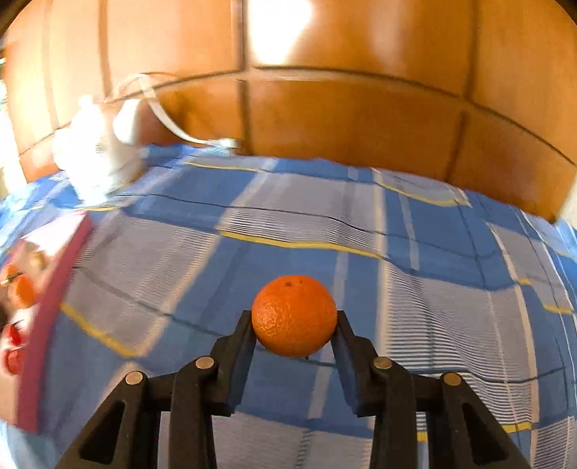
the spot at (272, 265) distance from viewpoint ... 216 mm.
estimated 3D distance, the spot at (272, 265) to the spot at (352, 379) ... 153 mm.
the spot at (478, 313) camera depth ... 166 mm.
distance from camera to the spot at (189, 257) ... 223 mm.
